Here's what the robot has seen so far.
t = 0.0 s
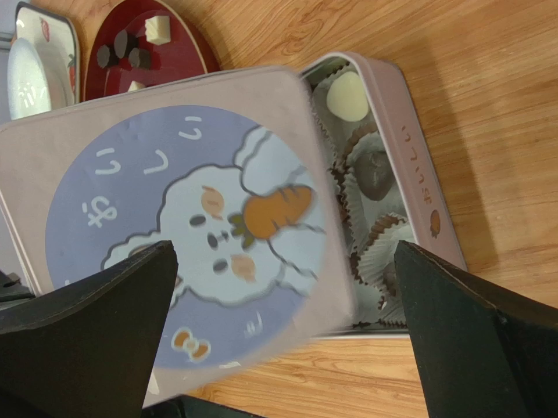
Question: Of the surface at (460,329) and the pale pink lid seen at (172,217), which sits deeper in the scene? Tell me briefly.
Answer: I'd go with the pale pink lid seen at (172,217).

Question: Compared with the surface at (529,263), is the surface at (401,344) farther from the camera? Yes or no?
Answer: yes

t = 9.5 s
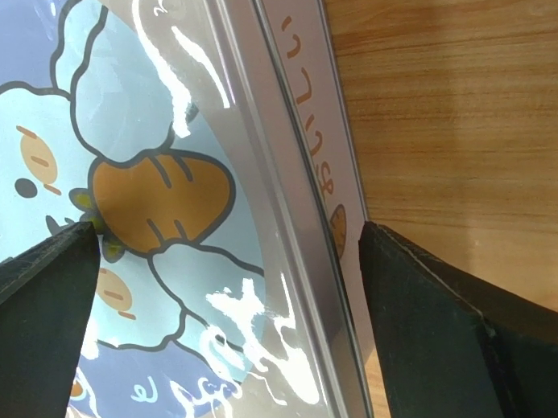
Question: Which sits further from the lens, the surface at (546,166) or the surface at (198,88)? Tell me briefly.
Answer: I think the surface at (546,166).

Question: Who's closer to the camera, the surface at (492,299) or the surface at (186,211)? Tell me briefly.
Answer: That's the surface at (492,299).

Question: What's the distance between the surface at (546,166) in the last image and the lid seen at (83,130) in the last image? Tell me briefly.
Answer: Approximately 5 in.

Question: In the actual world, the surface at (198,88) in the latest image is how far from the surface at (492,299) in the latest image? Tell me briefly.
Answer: roughly 3 in

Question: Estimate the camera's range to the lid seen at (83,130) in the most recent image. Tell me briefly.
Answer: It's 5 in away.

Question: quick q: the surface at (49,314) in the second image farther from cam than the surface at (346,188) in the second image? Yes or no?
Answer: no

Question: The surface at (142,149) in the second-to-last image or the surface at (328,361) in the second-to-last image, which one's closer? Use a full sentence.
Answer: The surface at (142,149) in the second-to-last image is in front.

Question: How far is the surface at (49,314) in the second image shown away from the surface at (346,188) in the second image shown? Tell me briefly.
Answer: Around 3 in, point to point.

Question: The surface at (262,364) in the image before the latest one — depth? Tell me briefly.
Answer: Maybe 16 in.

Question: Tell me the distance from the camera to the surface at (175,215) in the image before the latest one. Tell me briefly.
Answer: Approximately 9 in.

